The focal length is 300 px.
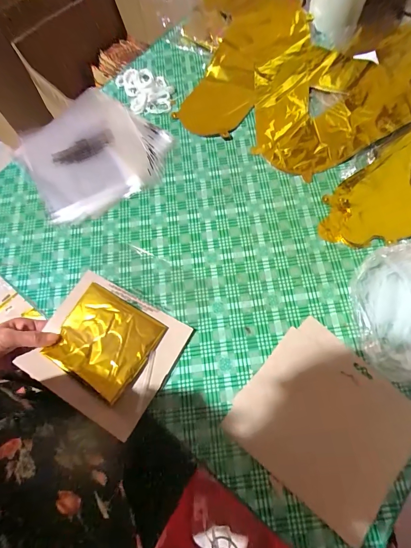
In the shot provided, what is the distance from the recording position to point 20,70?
87.4 cm

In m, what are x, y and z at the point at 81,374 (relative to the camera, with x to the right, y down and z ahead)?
(-0.166, 0.135, 0.405)

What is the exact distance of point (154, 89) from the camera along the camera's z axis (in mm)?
587

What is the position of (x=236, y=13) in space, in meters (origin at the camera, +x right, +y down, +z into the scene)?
(0.064, -0.537, 0.623)

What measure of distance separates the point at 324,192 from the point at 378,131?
0.474 ft

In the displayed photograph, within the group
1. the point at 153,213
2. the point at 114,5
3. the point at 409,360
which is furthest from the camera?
the point at 114,5

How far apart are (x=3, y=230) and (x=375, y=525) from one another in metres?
0.66

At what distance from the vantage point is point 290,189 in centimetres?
50.9

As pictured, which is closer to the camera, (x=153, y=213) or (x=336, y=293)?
(x=336, y=293)

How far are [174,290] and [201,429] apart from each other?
19.3 cm

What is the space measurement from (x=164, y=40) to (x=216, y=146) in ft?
0.96

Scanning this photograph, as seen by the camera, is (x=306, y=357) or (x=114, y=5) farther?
(x=114, y=5)

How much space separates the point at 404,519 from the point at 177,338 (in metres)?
0.52

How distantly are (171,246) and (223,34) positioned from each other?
45.2 cm

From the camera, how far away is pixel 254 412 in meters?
0.39

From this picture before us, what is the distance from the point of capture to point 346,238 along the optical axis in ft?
1.53

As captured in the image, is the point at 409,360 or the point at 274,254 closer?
the point at 409,360

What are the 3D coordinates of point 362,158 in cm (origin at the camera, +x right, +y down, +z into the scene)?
(26.3, -19.2, 50.5)

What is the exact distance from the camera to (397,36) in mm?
554

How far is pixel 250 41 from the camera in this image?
61.9 centimetres

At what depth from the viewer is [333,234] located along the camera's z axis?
1.544 feet

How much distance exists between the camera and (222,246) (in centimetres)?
47.9

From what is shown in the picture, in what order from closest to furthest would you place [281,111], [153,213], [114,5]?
[153,213], [281,111], [114,5]
